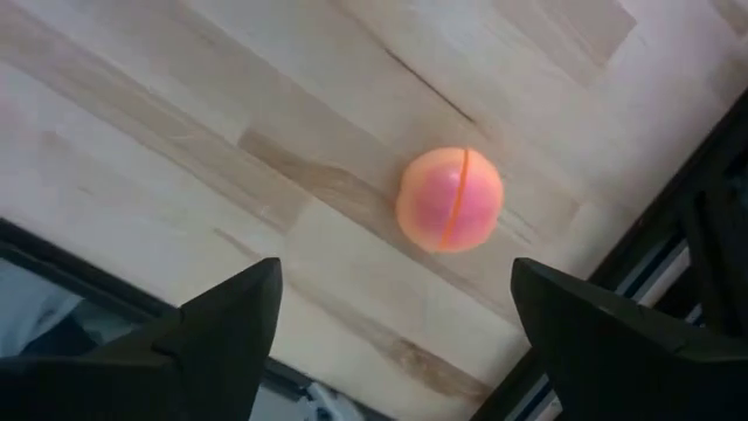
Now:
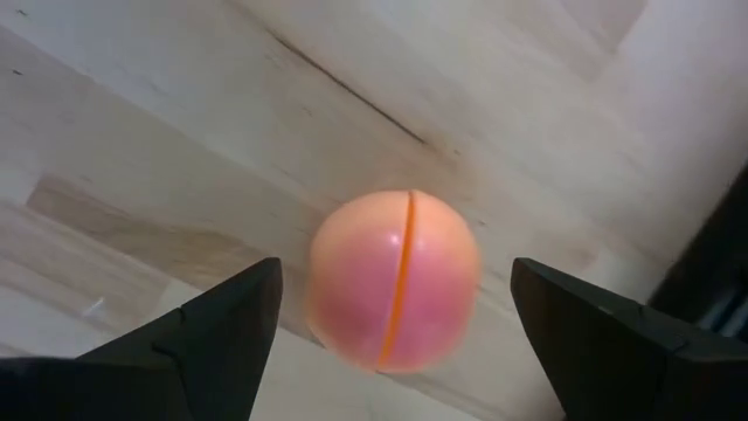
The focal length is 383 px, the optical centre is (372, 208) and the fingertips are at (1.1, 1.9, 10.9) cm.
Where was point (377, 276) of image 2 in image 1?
[445, 190]
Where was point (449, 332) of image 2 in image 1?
[480, 230]
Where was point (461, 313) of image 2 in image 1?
[490, 221]
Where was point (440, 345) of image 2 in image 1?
[476, 238]
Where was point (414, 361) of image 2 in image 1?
[458, 245]
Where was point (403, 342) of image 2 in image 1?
[457, 231]
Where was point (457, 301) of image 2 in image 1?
[488, 213]
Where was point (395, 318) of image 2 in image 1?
[454, 216]
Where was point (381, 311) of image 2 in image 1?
[446, 210]
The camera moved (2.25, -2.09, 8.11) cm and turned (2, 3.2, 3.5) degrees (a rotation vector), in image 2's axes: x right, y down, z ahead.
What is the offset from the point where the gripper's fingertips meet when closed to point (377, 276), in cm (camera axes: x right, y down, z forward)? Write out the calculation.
In image 1: (445, 190)
Lens distortion: small
With the camera's turn undone = (445, 190) rotated by (-2, -3.2, -3.5) degrees = (422, 200)
Disparity in y = 200 - 276 = -76 px
Pixels from centre = 200 - 208 = -8 px
Depth = (focal length * move down - pixels from centre * move ahead) / disparity = (383 * (-2.09) - (-8) * 8.11) / (-76) = (-800.47 - (-64.88)) / (-76) = -735.59 / (-76) = 9.7 cm
Right of the camera = (x - centre x) * depth / focal length = (377 - 372) * 9.7 / 383 = 0.1 cm
Down from the camera = (y - centre y) * depth / focal length = (276 - 208) * 9.7 / 383 = 1.7 cm
From the fingertips = (right, down, depth) - fingertips = (0.1, 1.7, 9.7) - (1.1, 1.9, 10.9) = (-1.0, -0.2, -1.2) cm
Between the fingers? yes
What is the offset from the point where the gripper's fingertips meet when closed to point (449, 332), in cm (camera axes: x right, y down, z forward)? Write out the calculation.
In image 1: (480, 230)
Lens distortion: small
With the camera's turn undone = (480, 230) rotated by (-2, -3.2, -3.5) degrees = (459, 237)
Disparity in y = 237 - 332 = -95 px
Pixels from centre = 237 - 208 = 29 px
Depth = (focal length * move down - pixels from centre * move ahead) / disparity = (383 * (-2.09) - 29 * 8.11) / (-95) = (-800.47 - 235.19) / (-95) = -1035.66 / (-95) = 10.9 cm
Right of the camera = (x - centre x) * depth / focal length = (449 - 372) * 10.9 / 383 = 2.2 cm
Down from the camera = (y - centre y) * depth / focal length = (332 - 208) * 10.9 / 383 = 3.5 cm
From the fingertips = (right, down, depth) - fingertips = (2.2, 3.5, 10.9) - (1.1, 1.9, 10.9) = (1.1, 1.6, 0.0) cm
Between the fingers? maybe
